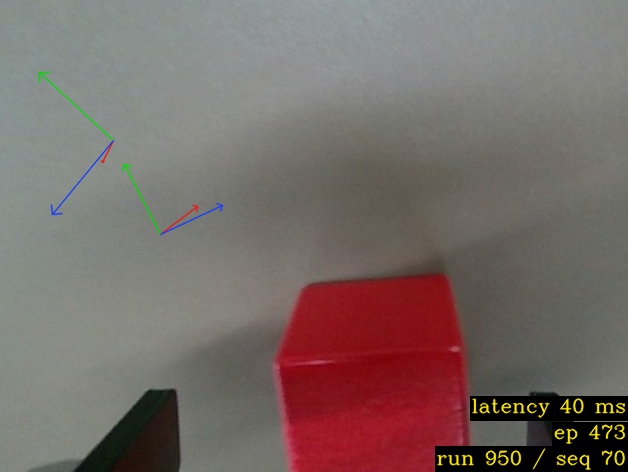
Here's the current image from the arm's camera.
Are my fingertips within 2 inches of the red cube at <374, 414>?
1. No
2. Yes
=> 2
